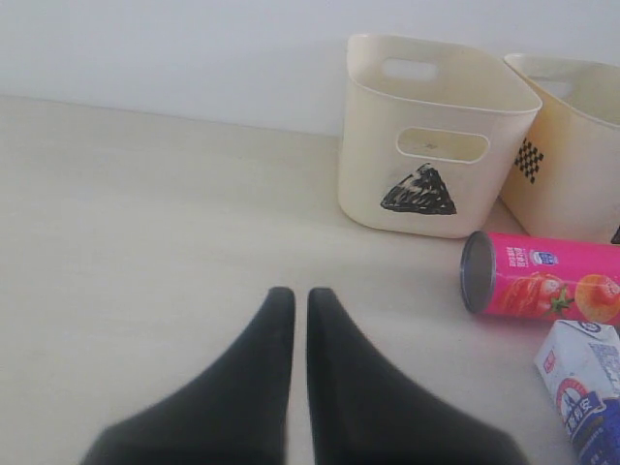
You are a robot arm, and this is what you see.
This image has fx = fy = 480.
Prompt: Find the pink tube and give the pixel.
Response: (552, 281)

Prompt: If you stretched a string from point (489, 64) straight to point (478, 263), how long would it be? Reply in plain English.
Response: The actual distance between point (489, 64) and point (478, 263) is close to 29.3cm.

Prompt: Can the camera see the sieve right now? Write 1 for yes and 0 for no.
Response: 0

